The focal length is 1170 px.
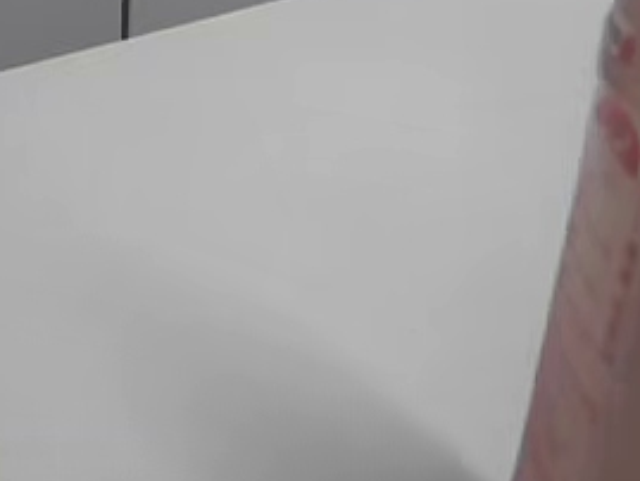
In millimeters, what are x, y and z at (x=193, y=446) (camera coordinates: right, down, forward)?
(-33, 54, 313)

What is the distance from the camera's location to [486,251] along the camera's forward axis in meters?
0.407

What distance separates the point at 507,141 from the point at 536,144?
0.46 inches

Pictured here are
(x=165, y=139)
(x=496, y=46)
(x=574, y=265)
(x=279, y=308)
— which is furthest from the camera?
(x=496, y=46)

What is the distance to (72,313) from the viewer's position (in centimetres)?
35.7

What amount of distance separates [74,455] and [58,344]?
4.7cm

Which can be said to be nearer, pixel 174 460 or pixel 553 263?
pixel 174 460

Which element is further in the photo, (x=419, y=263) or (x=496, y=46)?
(x=496, y=46)

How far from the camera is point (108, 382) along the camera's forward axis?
13.08 inches

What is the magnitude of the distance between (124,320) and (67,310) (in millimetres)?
18

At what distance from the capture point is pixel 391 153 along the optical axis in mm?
464

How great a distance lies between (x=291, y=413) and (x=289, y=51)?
0.839 ft

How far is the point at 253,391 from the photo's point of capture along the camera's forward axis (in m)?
0.334

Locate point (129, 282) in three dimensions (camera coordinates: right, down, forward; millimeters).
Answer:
(-61, 13, 374)

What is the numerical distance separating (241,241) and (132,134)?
3.44 inches

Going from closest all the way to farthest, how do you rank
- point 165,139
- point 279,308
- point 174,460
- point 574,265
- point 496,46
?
1. point 574,265
2. point 174,460
3. point 279,308
4. point 165,139
5. point 496,46

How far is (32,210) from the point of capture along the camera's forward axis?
1.327 feet

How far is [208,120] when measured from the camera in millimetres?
475

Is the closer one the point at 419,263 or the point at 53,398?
the point at 53,398

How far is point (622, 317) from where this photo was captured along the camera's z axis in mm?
183

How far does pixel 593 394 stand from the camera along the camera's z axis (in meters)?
0.193

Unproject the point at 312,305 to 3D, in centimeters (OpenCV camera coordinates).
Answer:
(-0.2, 2.1, 37.2)

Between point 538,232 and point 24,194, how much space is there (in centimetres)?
18.4
